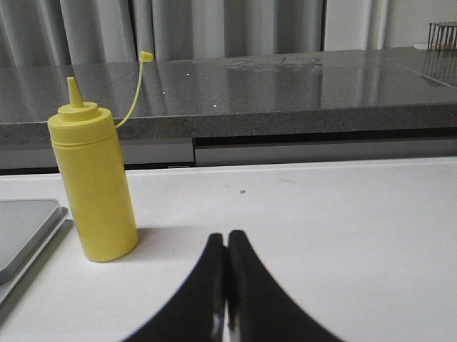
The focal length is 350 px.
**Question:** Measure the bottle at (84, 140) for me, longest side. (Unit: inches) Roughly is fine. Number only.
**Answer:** 8

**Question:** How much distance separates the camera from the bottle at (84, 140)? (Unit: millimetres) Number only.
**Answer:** 335

